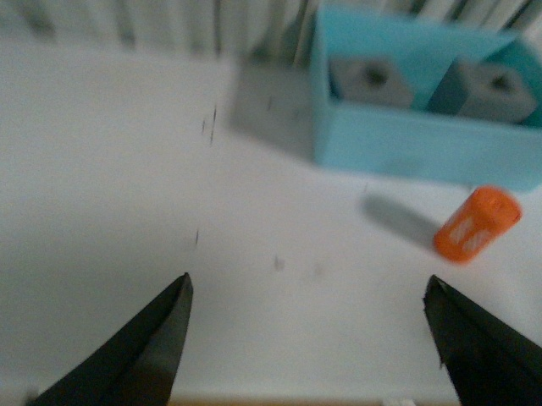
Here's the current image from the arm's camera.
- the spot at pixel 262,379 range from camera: 28 centimeters
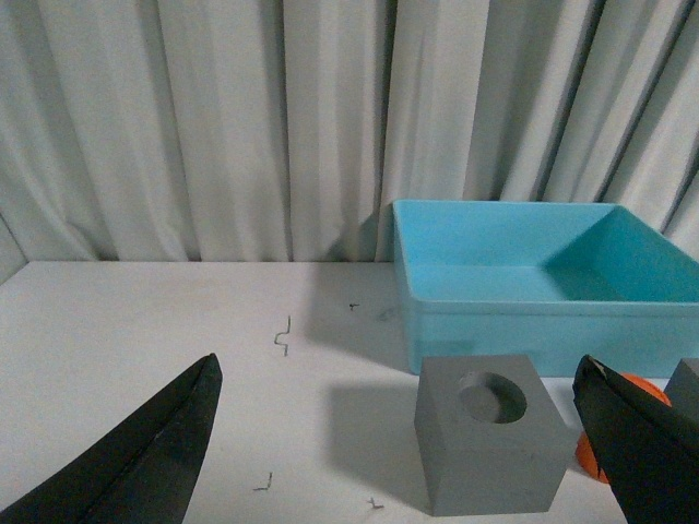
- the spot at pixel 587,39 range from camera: 50 centimeters
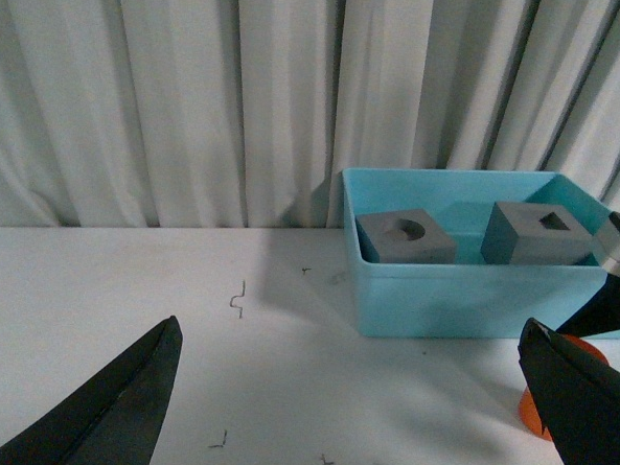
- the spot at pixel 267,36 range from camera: 48 centimeters
